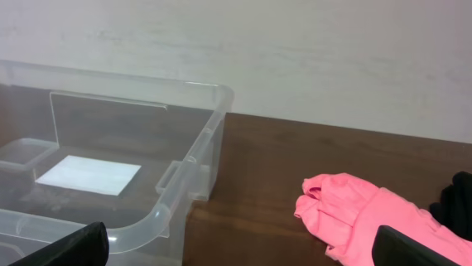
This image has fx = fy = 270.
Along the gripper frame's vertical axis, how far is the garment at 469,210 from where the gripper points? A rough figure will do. Go 0.12 meters down.
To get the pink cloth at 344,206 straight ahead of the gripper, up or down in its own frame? The gripper should go down.
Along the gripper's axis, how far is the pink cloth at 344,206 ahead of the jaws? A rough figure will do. That'd be 0.17 meters.
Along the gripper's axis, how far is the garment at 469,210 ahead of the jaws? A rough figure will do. That'd be 0.18 meters.
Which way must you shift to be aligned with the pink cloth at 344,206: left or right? Right.
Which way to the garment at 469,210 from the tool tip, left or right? Right, as far as I can tell.
